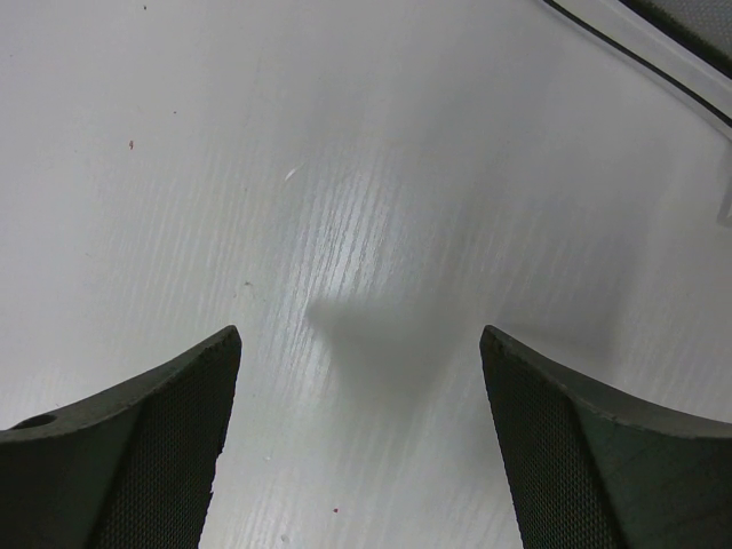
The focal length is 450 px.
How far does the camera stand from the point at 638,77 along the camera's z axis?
13.7cm

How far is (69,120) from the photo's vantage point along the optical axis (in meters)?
0.206

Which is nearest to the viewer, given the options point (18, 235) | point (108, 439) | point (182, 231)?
point (108, 439)

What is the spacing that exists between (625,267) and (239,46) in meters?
0.164

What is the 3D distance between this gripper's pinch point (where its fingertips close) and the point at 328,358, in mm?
31

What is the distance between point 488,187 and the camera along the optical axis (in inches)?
6.01

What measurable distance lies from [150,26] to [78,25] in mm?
40

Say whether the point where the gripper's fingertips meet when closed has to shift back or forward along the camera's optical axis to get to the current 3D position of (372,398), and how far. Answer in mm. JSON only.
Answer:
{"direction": "forward", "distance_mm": 21}

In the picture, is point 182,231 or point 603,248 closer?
point 603,248

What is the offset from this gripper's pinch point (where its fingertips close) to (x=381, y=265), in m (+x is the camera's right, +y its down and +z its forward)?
(0.008, -0.024, 0.017)

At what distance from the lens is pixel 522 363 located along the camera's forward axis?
0.111 meters

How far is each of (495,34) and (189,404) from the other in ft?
0.481

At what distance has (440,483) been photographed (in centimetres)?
16.5

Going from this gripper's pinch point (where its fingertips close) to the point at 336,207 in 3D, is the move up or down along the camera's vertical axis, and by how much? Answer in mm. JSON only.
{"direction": "up", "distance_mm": 46}

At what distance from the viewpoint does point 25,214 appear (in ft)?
0.714

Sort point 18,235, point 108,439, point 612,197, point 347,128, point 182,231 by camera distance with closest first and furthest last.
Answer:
point 108,439 → point 612,197 → point 347,128 → point 182,231 → point 18,235

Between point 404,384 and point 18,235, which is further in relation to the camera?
point 18,235

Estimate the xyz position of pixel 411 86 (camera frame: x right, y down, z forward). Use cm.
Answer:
(1.7, -6.7, 15.8)

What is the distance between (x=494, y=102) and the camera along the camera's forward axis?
15.0 centimetres

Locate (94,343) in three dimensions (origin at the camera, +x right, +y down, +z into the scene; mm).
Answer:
(-128, 32, 210)

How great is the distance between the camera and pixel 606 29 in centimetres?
13.6

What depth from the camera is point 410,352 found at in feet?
0.541

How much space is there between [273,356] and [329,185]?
0.072 meters

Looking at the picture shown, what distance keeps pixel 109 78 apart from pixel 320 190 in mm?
115

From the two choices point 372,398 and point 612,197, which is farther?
point 372,398

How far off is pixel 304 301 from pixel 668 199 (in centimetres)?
12.8

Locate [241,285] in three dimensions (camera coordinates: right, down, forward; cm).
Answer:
(-5.0, 0.4, 18.4)
